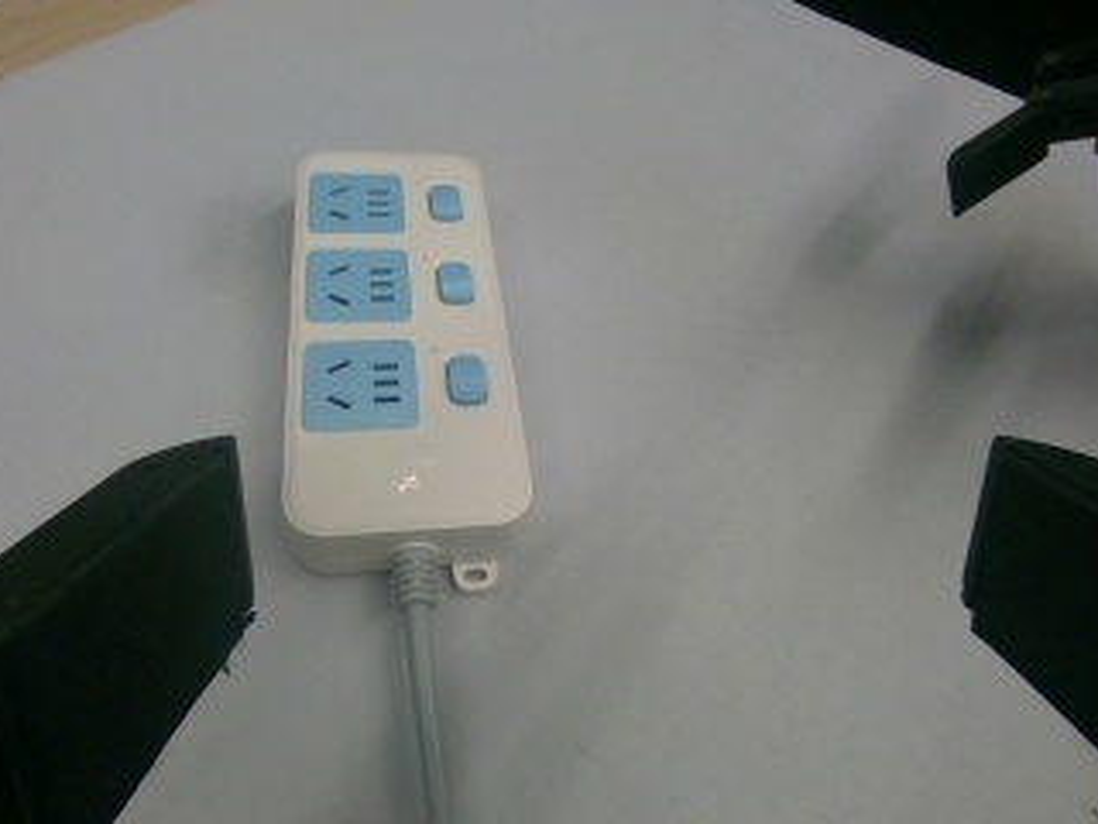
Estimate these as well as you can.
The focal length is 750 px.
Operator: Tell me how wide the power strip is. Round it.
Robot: 0.07 m
